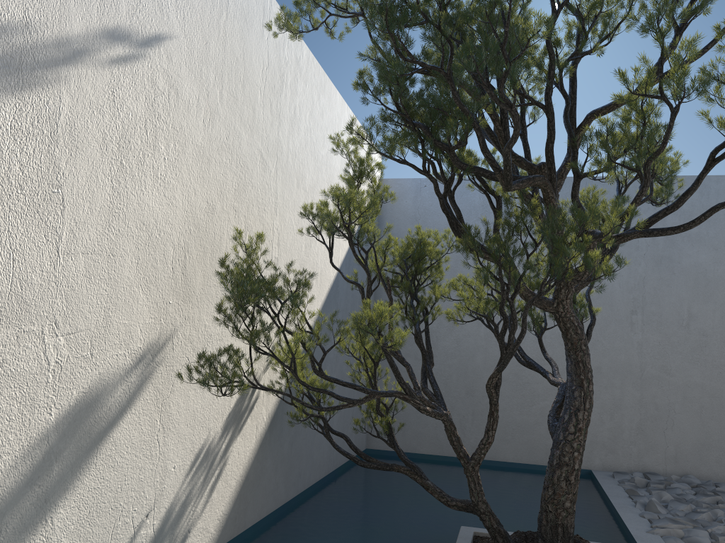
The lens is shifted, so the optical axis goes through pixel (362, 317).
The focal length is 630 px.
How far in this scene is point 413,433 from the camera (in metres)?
6.21

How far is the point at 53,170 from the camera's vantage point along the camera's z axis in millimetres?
1937

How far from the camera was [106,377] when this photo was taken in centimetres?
223

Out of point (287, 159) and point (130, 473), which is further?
point (287, 159)

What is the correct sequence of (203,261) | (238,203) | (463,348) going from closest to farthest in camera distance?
(203,261)
(238,203)
(463,348)

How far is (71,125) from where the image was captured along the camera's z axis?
79.0 inches

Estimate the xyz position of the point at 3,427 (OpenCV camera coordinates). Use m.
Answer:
(-1.03, 0.32, 1.79)

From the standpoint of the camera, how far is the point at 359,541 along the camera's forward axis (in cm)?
353

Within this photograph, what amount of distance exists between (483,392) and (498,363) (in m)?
3.30

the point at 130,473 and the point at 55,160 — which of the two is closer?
the point at 55,160

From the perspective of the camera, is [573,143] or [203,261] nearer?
[573,143]

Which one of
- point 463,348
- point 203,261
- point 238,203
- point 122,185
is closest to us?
point 122,185

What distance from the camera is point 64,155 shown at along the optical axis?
1.98 meters

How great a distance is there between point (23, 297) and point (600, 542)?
339 cm

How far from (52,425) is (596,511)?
3796 millimetres

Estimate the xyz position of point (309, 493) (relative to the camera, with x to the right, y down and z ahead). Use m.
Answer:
(-0.39, 1.29, 4.56)

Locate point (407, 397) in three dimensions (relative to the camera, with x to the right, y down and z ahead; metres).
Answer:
(0.21, 0.38, 2.97)

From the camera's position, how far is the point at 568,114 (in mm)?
2680

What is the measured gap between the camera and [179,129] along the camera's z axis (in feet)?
8.64

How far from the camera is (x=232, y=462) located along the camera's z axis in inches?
129

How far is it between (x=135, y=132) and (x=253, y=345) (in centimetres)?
91

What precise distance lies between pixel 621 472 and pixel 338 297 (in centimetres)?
296

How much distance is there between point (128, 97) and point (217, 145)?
27.4 inches
